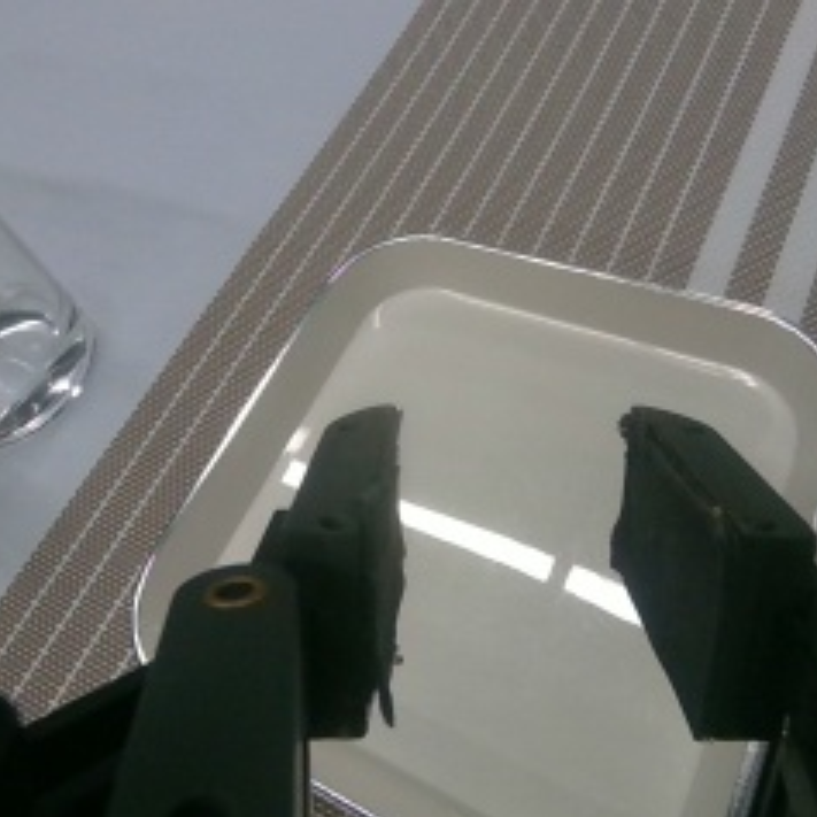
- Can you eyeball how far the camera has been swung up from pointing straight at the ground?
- 33°
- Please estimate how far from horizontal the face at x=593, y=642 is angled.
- 1°
